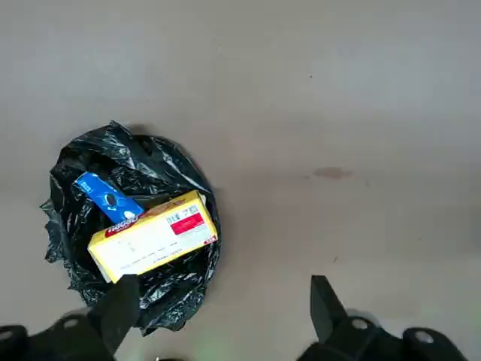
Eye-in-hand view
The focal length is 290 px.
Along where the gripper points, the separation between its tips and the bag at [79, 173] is 13.3 in.
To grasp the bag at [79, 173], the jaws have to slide left.
